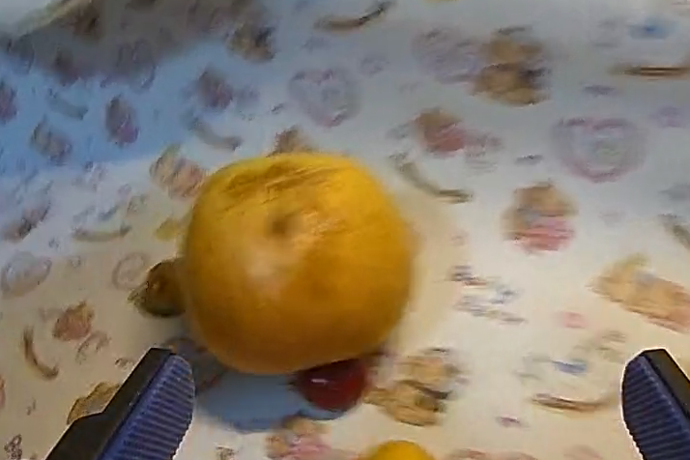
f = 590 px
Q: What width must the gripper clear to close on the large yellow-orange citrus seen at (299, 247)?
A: A grasp on the large yellow-orange citrus seen at (299, 247) requires a jaw opening of about 3.1 inches.
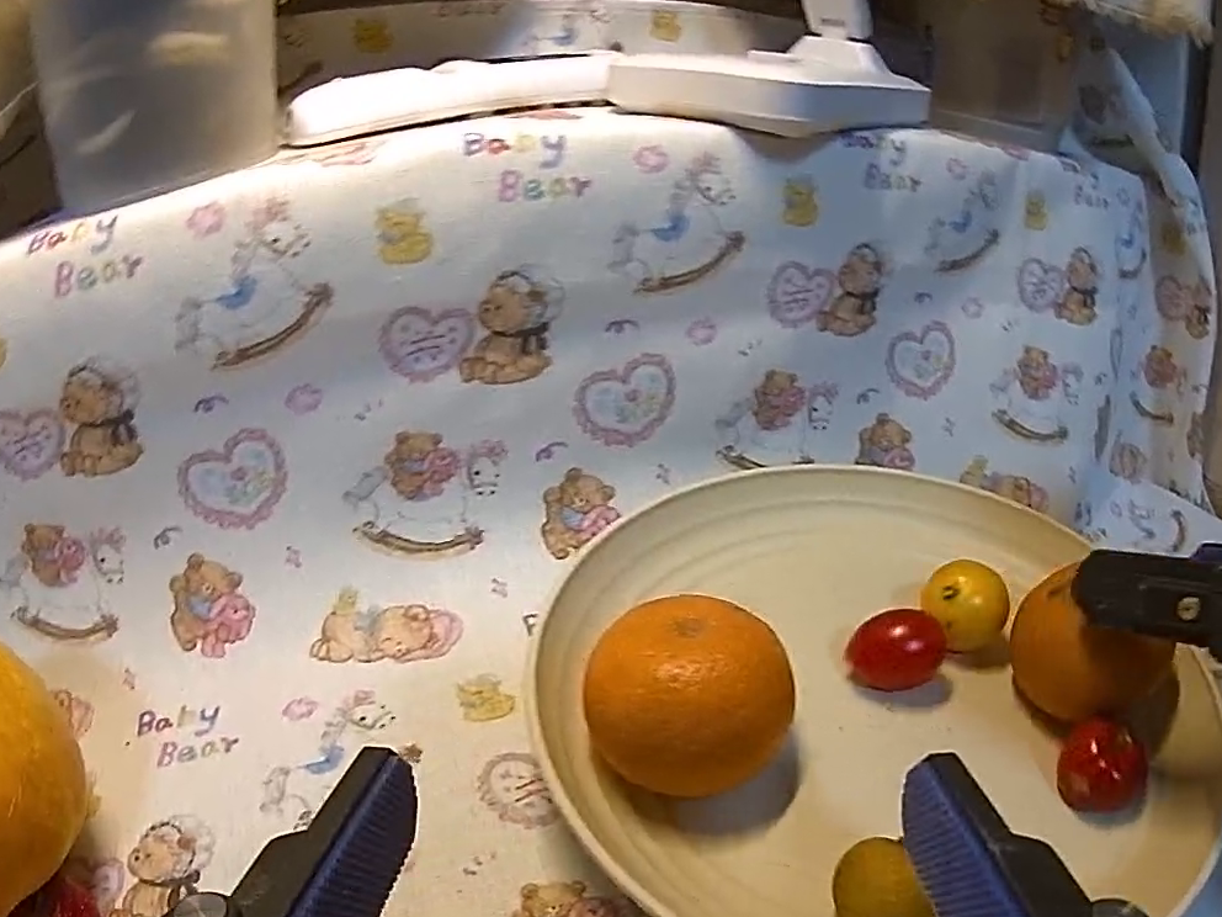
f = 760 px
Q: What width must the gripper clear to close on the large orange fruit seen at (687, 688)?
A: A grasp on the large orange fruit seen at (687, 688) requires a jaw opening of about 1.9 inches.
